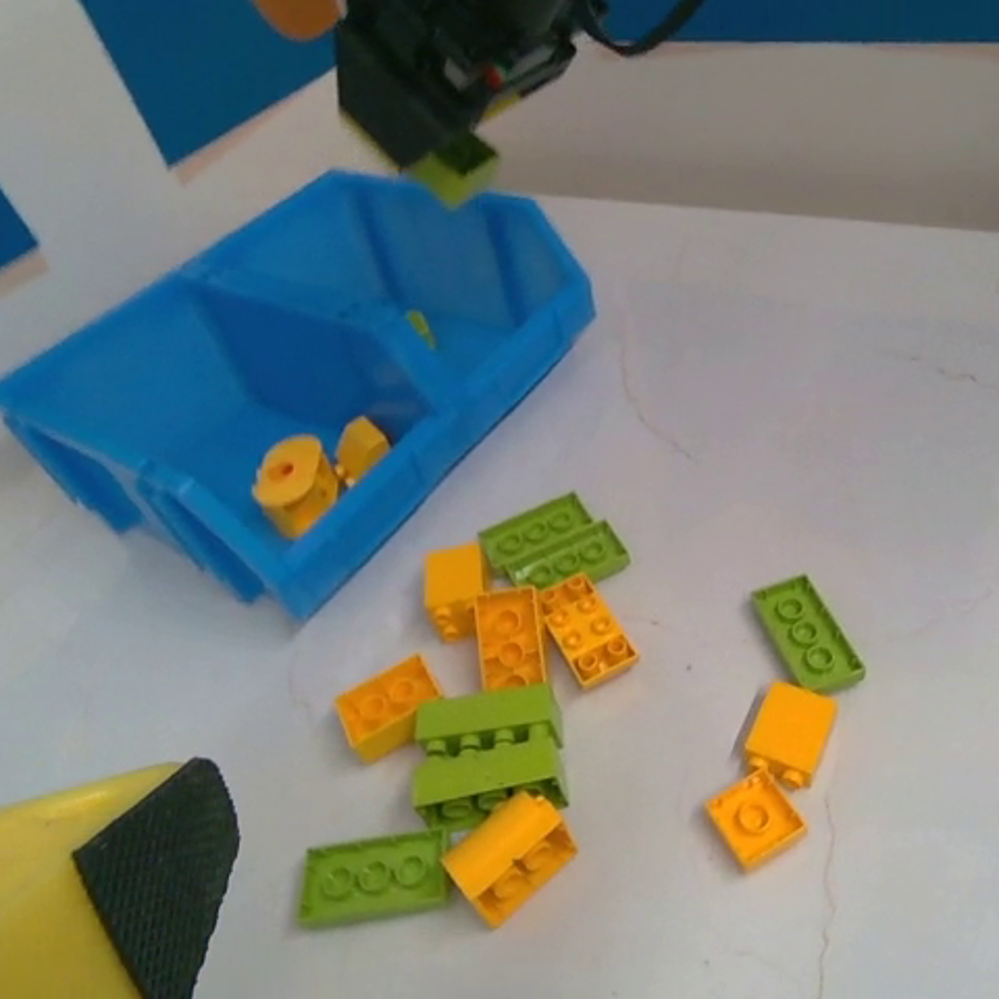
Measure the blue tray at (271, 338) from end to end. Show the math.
True size: about 34.2 cm
Edges: (116, 530), (494, 194)
Size in pixels = sqrt((494 - 116)^2 + (530 - 194)^2) = 506 px
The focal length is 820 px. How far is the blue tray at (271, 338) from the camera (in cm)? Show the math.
Distance from the camera = focal length * true size / size in pixels = 820 * 34.2 / 506 = 55.4 cm
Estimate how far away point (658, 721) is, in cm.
39.5
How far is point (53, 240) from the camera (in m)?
0.59
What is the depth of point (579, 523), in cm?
48.4
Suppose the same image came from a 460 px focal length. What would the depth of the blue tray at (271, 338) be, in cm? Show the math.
Distance from the camera = focal length * true size / size in pixels = 460 * 34.2 / 506 = 31.1 cm
